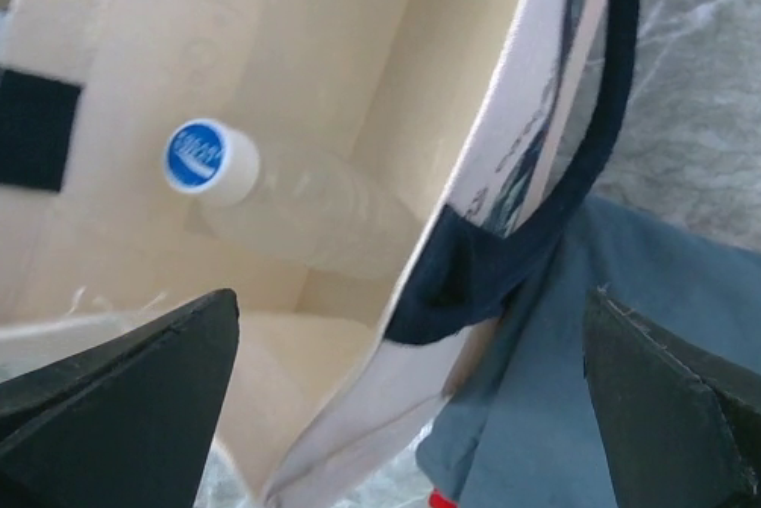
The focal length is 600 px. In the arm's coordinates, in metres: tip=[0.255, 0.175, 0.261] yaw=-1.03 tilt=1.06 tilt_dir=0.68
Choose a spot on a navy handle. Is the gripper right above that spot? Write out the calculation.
Navy handle: at (470, 267)
Going straight down, the gripper lands at: (405, 304)
Error right in the picture: about 0.014 m
Error up in the picture: about 0.010 m
Picture right, in the arm's axes = (cos(yaw), sin(yaw)) = (cos(-1.03), sin(-1.03)) = (0.515, -0.857)
Picture up, in the arm's axes = (-sin(yaw), cos(yaw)) = (0.857, 0.515)
Move = error right * picture right + error up * picture up = 0.014 * (0.515, -0.857) + 0.010 * (0.857, 0.515) = (0.016, -0.007) m
Target = tip + move = (0.255, 0.175) + (0.016, -0.007) = (0.271, 0.168) m
Distance to move = sqrt(0.016^2 + (-0.007)^2) = 0.017 m
Lined up (within 0.02 m)? 0.017 < 0.02, so yes
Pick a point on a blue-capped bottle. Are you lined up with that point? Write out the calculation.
Blue-capped bottle: at (279, 196)
Going straight down, the gripper lands at: (405, 304)
Error right in the picture: about -0.079 m
Error up in the picture: about 0.049 m
Picture right, in the arm's axes = (cos(yaw), sin(yaw)) = (cos(-1.03), sin(-1.03)) = (0.515, -0.857)
Picture up, in the arm's axes = (-sin(yaw), cos(yaw)) = (0.857, 0.515)
Move = error right * picture right + error up * picture up = -0.079 * (0.515, -0.857) + 0.049 * (0.857, 0.515) = (0.001, 0.093) m
Target = tip + move = (0.255, 0.175) + (0.001, 0.093) = (0.256, 0.268) m
Distance to move = sqrt(0.001^2 + 0.093^2) = 0.093 m
Lined up (within 0.02 m)? 0.093 >= 0.02, so no
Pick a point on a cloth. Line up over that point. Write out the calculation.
Cloth: at (514, 452)
Going straight down, the gripper lands at: (405, 304)
Error right in the picture: about 0.001 m
Error up in the picture: about -0.075 m
Picture right, in the arm's axes = (cos(yaw), sin(yaw)) = (cos(-1.03), sin(-1.03)) = (0.515, -0.857)
Picture up, in the arm's axes = (-sin(yaw), cos(yaw)) = (0.857, 0.515)
Move = error right * picture right + error up * picture up = 0.001 * (0.515, -0.857) + (-0.075) * (0.857, 0.515) = (-0.064, -0.039) m
Target = tip + move = (0.255, 0.175) + (-0.064, -0.039) = (0.191, 0.136) m
Distance to move = sqrt((-0.064)^2 + (-0.039)^2) = 0.075 m
Already lined up (within 0.02 m)? 0.075 >= 0.02, so no
